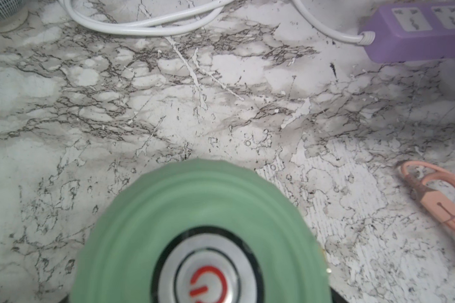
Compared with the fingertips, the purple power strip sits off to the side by 9.1 inches to the right.
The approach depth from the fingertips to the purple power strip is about 7.7 inches.
